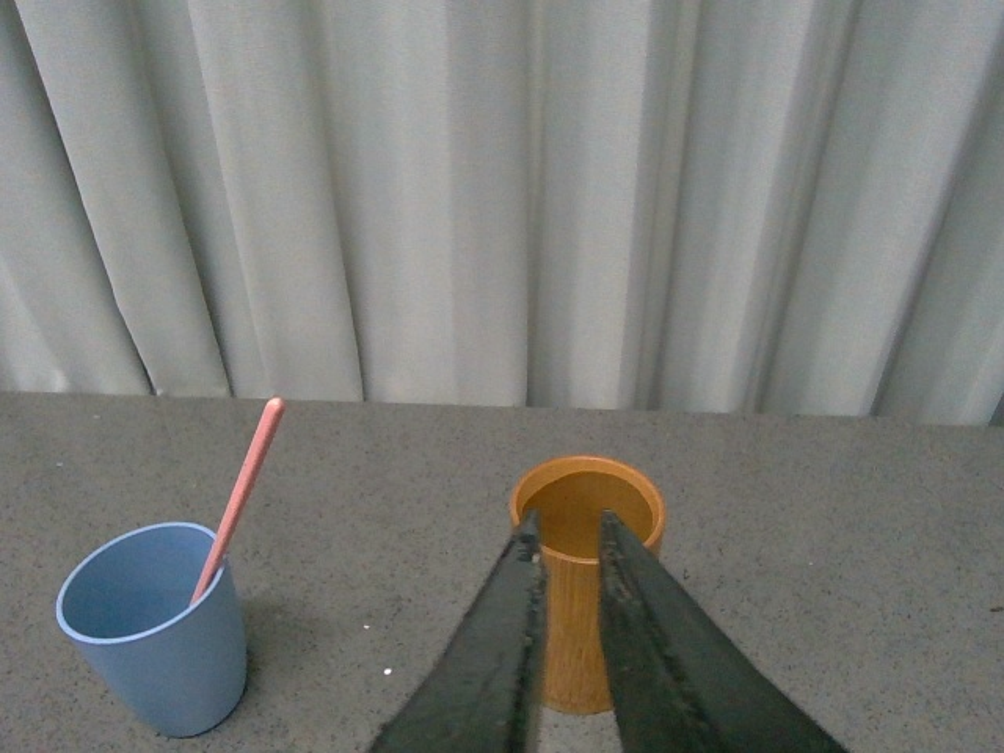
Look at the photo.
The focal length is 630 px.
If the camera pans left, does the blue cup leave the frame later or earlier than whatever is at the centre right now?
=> later
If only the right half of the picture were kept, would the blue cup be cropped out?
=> yes
